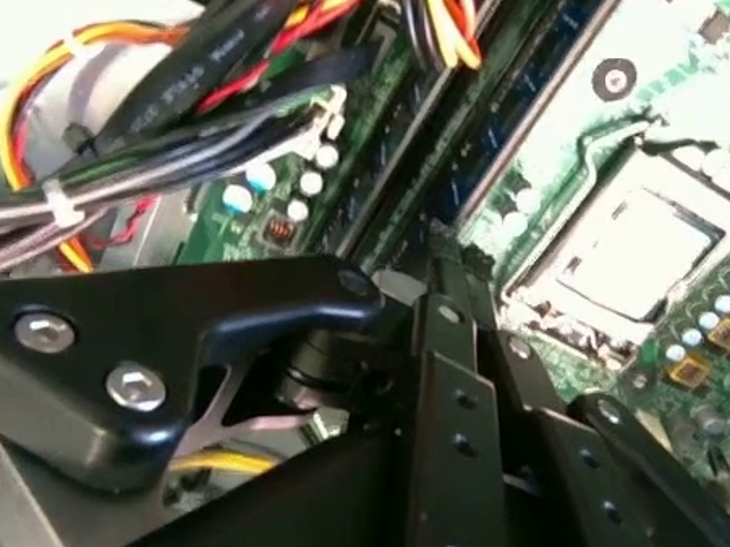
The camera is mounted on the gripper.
Would pulling the CPU socket to the right bring it closer to the centre of the photo?
no
Would the CPU socket survive a crop that discards the right half of the image?
no
